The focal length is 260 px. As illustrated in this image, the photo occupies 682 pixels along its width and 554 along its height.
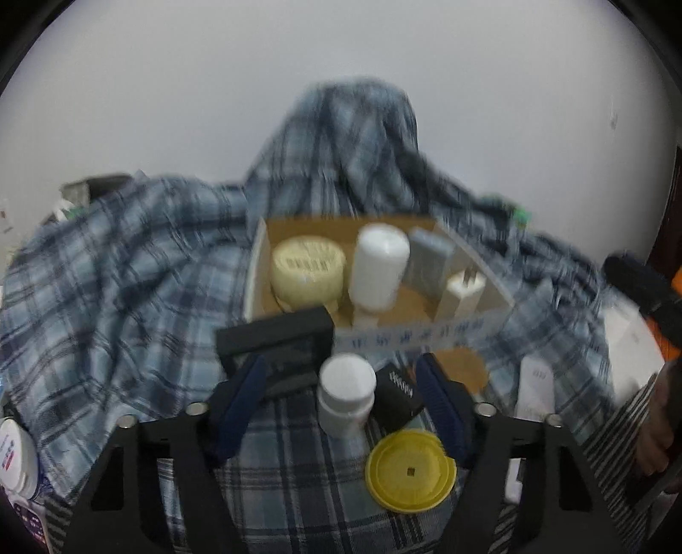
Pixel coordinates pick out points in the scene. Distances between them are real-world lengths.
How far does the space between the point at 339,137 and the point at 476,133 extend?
1.292ft

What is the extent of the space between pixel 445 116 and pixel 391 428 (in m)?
0.562

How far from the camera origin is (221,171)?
415 millimetres

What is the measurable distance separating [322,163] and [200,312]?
0.230m

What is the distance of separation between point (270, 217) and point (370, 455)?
0.281 metres

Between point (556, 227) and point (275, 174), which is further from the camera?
point (556, 227)

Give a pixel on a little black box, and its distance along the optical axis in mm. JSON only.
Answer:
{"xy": [399, 394], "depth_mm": 154}

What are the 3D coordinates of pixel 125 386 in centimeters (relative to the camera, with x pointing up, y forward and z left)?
(-7.3, 13.3, 15.8)

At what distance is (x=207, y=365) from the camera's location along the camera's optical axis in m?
0.190

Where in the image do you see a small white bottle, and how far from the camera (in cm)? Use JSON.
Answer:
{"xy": [346, 394], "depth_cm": 12.4}

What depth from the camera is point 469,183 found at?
1.789ft

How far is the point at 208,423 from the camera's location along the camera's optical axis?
0.066m

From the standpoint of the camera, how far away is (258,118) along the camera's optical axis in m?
0.372

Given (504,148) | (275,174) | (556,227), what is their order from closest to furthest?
(275,174), (504,148), (556,227)

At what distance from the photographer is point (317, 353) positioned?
0.528 ft

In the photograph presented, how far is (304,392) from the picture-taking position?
0.601 ft

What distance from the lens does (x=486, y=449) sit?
5.3 centimetres

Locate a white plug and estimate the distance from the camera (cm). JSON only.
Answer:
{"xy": [463, 294], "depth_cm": 20.9}

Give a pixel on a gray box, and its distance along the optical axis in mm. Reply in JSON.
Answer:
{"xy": [429, 260], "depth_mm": 252}

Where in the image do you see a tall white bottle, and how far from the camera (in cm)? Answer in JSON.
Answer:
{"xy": [378, 266], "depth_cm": 18.2}

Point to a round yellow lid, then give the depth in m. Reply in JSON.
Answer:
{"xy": [411, 469], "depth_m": 0.133}

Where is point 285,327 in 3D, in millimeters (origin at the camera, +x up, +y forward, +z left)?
(-23, 143, 31)

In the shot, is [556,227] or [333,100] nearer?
[333,100]
